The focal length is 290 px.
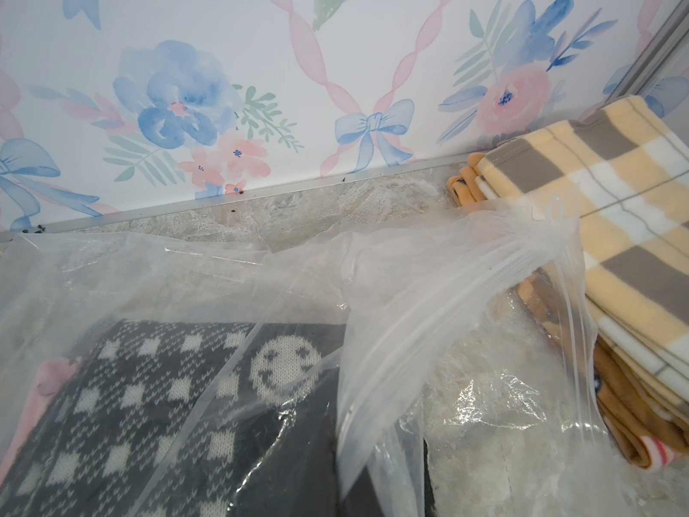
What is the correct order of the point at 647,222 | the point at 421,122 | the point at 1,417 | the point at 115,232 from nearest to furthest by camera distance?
the point at 1,417
the point at 647,222
the point at 115,232
the point at 421,122

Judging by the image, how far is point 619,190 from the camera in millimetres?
418

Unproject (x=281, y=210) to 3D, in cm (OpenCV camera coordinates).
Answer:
(-10.8, -7.6, 49.2)

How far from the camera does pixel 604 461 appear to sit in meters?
0.320

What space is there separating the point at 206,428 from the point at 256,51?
41.2cm

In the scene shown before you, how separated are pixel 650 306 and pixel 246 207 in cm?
54.9

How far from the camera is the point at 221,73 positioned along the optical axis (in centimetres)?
39.1

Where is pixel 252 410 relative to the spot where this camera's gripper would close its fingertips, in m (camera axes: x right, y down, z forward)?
(-0.073, 0.063, 0.136)

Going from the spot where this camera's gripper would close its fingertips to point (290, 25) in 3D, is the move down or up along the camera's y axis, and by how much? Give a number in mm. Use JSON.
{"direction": "up", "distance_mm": 330}

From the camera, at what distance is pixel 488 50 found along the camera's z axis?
18.41 inches

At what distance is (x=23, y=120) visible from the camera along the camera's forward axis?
1.214 feet

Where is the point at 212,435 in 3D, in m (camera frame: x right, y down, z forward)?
(-0.102, 0.128, 0.219)

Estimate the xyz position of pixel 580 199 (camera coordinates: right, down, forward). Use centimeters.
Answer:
(32.4, -7.5, 40.7)

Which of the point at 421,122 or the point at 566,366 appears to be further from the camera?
the point at 421,122

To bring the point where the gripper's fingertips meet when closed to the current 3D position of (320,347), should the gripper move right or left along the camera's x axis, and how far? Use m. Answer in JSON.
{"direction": "left", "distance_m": 0.021}

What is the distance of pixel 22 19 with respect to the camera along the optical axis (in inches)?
11.98

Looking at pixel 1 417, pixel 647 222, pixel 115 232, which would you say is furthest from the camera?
pixel 115 232

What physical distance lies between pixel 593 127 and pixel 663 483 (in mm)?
443

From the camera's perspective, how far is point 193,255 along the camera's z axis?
438 mm

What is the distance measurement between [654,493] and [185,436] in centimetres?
47.0

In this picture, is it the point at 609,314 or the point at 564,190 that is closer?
the point at 609,314

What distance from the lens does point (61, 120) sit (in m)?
0.380

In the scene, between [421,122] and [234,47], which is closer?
[234,47]

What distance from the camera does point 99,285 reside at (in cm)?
40.7

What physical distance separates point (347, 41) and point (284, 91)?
0.355 ft

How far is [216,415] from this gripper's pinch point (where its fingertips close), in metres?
0.179

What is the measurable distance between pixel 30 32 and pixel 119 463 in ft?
1.407
